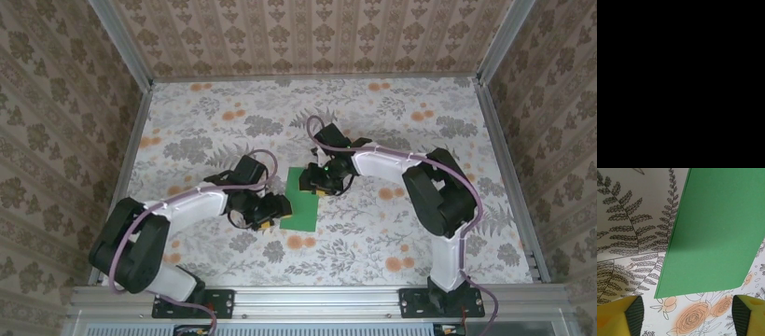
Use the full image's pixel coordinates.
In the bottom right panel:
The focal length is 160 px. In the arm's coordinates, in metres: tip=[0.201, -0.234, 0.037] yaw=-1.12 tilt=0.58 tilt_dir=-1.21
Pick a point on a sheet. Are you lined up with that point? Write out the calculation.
Sheet: pixel (729, 218)
Where the gripper would land: (667, 278)
Error right in the picture ~ 0.052 m
Error up in the picture ~ 0.034 m
Picture right, in the arm's axes = (cos(yaw), sin(yaw)) = (cos(-1.12), sin(-1.12)) = (0.436, -0.900)
Picture up, in the arm's axes = (-sin(yaw), cos(yaw)) = (0.900, 0.436)
Move = error right * picture right + error up * picture up = 0.052 * (0.436, -0.900) + 0.034 * (0.900, 0.436) = (0.053, -0.032) m
Goal = tip + move = (0.201, -0.234) + (0.053, -0.032) = (0.254, -0.266) m
Length of the move = sqrt(0.053**2 + (-0.032)**2) = 0.062 m
Lined up (within 0.02 m)? 0.062 >= 0.02, so no
